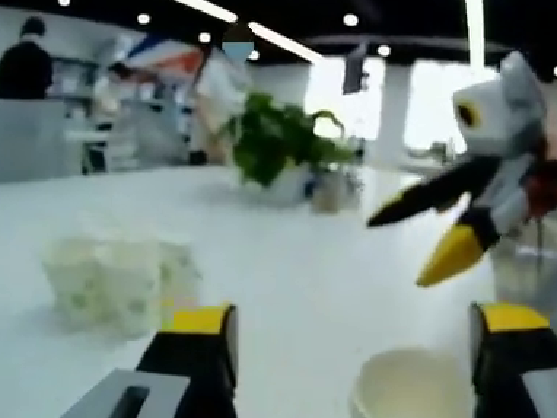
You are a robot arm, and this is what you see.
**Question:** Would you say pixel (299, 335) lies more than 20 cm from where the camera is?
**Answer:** Yes.

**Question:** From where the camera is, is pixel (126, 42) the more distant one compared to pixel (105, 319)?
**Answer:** Yes.

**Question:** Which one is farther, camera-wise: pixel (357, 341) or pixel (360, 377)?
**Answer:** Pixel (357, 341).

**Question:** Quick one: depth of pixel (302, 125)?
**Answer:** 78.1 cm.

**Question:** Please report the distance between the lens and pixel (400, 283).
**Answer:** 44.4 cm.

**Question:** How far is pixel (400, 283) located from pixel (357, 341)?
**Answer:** 17.2 cm.

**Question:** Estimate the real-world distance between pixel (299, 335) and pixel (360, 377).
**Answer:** 18.1 cm.

